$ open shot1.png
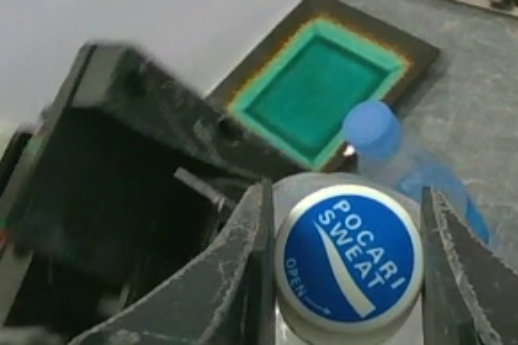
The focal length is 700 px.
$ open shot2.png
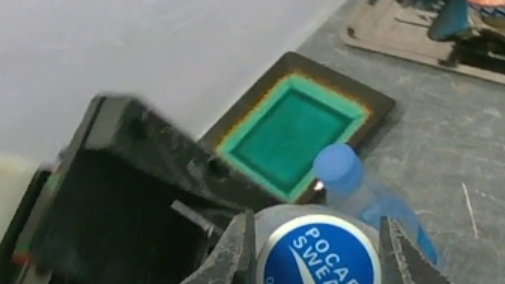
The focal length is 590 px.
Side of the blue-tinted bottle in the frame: right.
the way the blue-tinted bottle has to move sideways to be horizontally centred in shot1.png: left.
